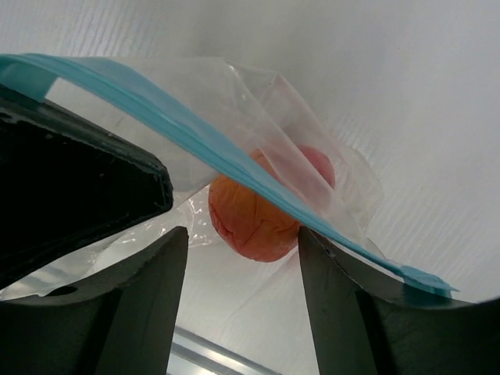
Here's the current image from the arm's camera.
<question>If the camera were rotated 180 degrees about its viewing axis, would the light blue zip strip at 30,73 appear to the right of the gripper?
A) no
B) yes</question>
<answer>B)</answer>
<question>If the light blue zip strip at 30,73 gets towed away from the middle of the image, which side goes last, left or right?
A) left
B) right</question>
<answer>B)</answer>
